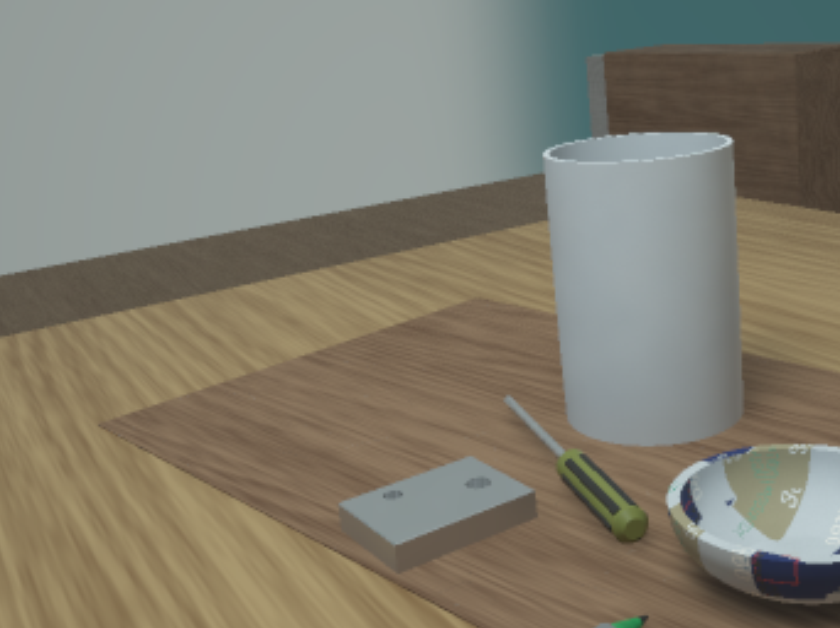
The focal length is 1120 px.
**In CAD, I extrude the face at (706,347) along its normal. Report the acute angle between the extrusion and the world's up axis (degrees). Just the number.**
89

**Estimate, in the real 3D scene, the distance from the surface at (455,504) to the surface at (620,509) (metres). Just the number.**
0.065

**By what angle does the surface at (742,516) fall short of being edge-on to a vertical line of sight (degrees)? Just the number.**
52

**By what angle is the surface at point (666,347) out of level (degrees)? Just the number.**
89

